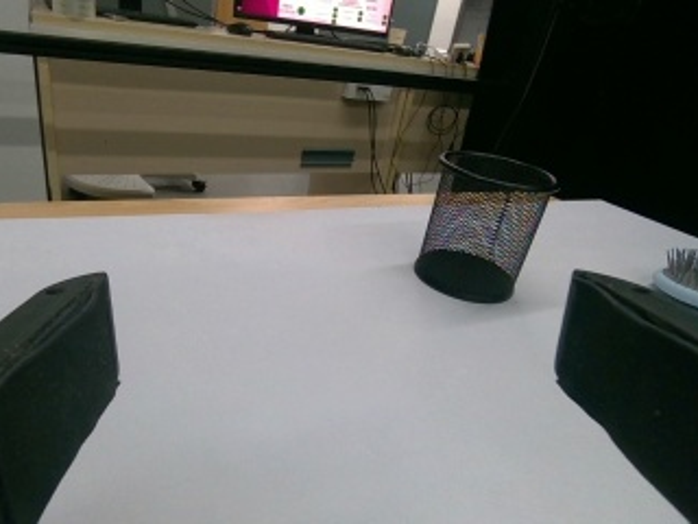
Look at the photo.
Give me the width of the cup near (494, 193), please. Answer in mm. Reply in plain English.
The estimated width of the cup near (494, 193) is 75 mm.
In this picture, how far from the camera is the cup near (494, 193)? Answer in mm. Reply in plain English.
The cup near (494, 193) sits 332 mm from the camera.
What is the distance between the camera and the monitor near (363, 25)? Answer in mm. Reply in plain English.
Along the camera's viewing axis, the monitor near (363, 25) is 1810 mm out.
